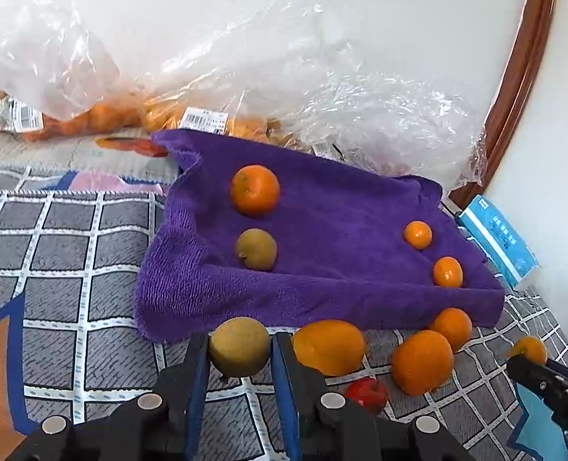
5cm: is the brownish pear near 240,347 farther than that from the camera?
Yes.

which is nearer, the spot at pixel 124,368 or the spot at pixel 44,40
Reply in plain English.
In the depth comparison of the spot at pixel 124,368 and the spot at pixel 44,40, the closer one is the spot at pixel 124,368.

Estimate depth: the purple towel near 322,233. Reply in plain English.
The estimated depth of the purple towel near 322,233 from the camera is 28.5cm.

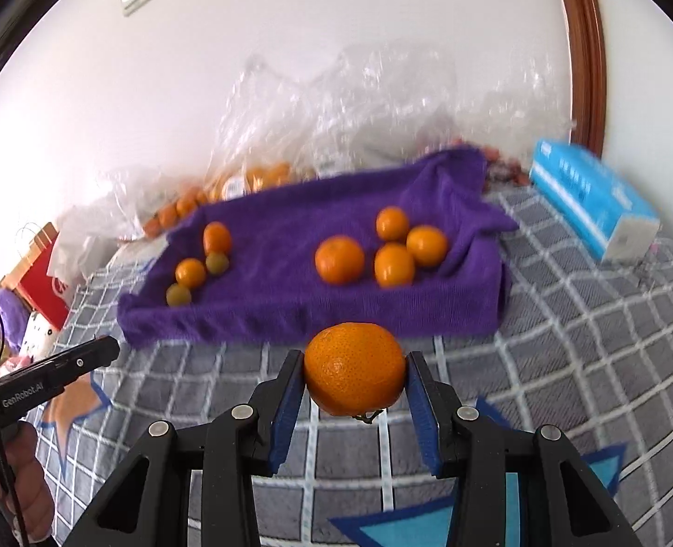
9cm: is the spot at pixel 494,402 farther than that from the camera?
Yes.

which is nearer, the tray near 266,318 or the spot at pixel 556,358
Reply in plain English.
In the depth comparison of the tray near 266,318 and the spot at pixel 556,358, the closer one is the spot at pixel 556,358.

Estimate depth: the spot at pixel 531,356. Reply in plain English.
The estimated depth of the spot at pixel 531,356 from the camera is 14.5cm.

